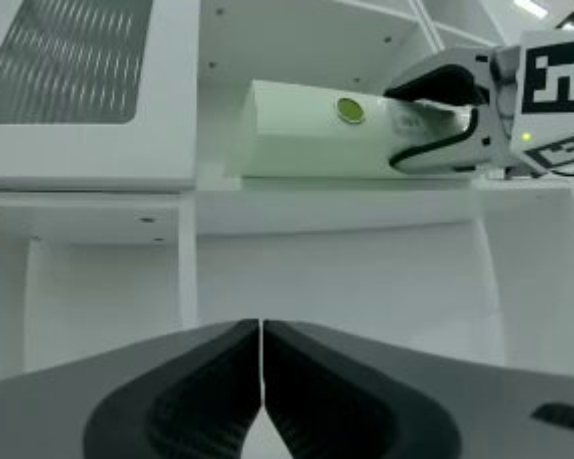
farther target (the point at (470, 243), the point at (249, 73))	The point at (470, 243)
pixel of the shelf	(304, 201)
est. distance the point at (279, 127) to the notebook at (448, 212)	Can't see any notebook
